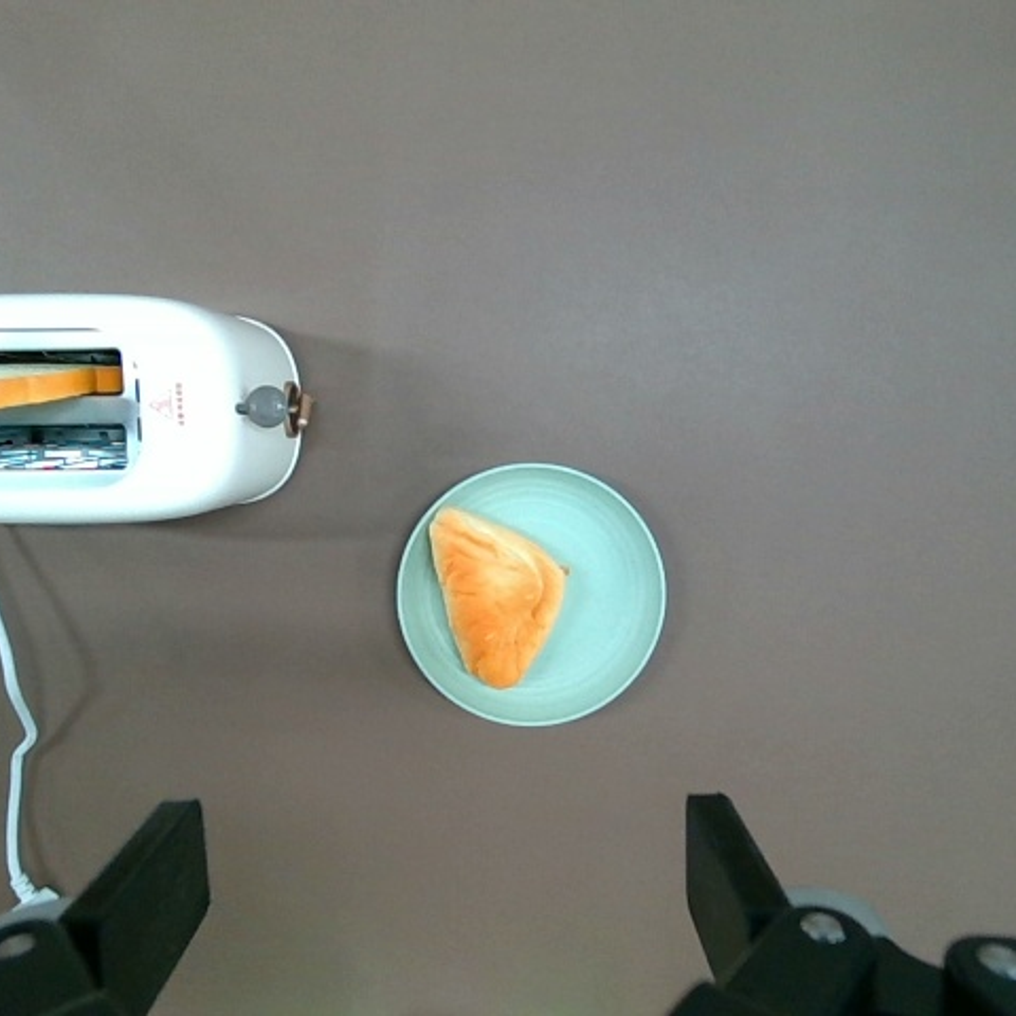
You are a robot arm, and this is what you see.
Sorting the image centre and the toaster seen at 202,432 by x descending, which comes first, the object or the centre?
The centre
Suppose the toaster seen at 202,432 leans over sideways onto the bread slice seen at 502,583. Which side of the toaster seen at 202,432 should be propped, left or right, camera's view?
Right
